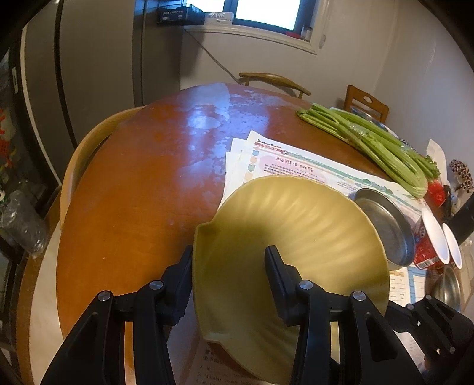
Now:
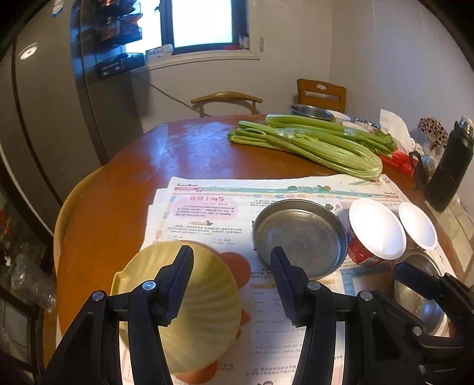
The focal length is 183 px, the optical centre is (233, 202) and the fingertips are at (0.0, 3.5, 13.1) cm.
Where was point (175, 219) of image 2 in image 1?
[264, 175]
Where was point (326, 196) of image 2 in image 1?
[391, 198]
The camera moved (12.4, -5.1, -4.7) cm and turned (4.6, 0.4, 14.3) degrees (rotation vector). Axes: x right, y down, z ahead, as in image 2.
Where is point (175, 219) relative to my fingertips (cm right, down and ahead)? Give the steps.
In image 1: (264, 175)
Lens distortion: small
Corrected for the turn = (264, 175) rotated by (-4.6, -0.4, -14.3) degrees = (257, 183)
Parallax in x = 257 - 175 = 82 px
Pixels from centre = 257 - 233 = 24 px
Depth = (focal length · move right - pixels from centre · move ahead) / parallax = (183 · 12.4 - 24 · (-4.7)) / 82 = (2269.2 - (-112.8)) / 82 = 2382 / 82 = 29.0 cm
Right of the camera ≈ -9.6 cm
Down from the camera ≈ 2.7 cm
From the fingertips = (right, down, depth) - fingertips = (-9.6, 2.7, 29.0) - (0.0, 3.5, 13.1) = (-9.6, -0.8, 15.9) cm
If I closed now, would that point be between the fingertips? no
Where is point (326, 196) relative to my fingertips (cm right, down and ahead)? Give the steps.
In image 1: (391, 198)
Lens distortion: too large to triangulate
Depth ≈ 31.1 cm
Right of the camera ≈ 17.4 cm
Down from the camera ≈ -1.1 cm
From the fingertips = (right, down, depth) - fingertips = (17.4, -1.1, 31.1) - (0.0, 3.5, 13.1) = (17.4, -4.6, 18.0) cm
If I closed now, would that point be between the fingertips? no
